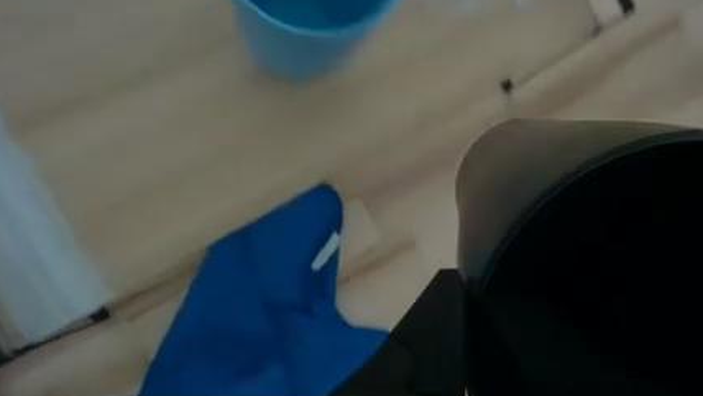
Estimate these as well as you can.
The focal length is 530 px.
* **greater camera distance (the outer wall at (485, 262), point (386, 247)):** Point (386, 247).
* **greater camera distance (point (682, 17), point (368, 92)):** Point (682, 17).
* **greater camera distance (point (516, 321), point (409, 71)):** Point (409, 71).
* **point (362, 202) distance from the outer wall at (485, 262):** 37.4 cm.
* **point (362, 202) z distance from camera:** 46.7 cm.
* **point (480, 120) distance to camera:** 49.4 cm.
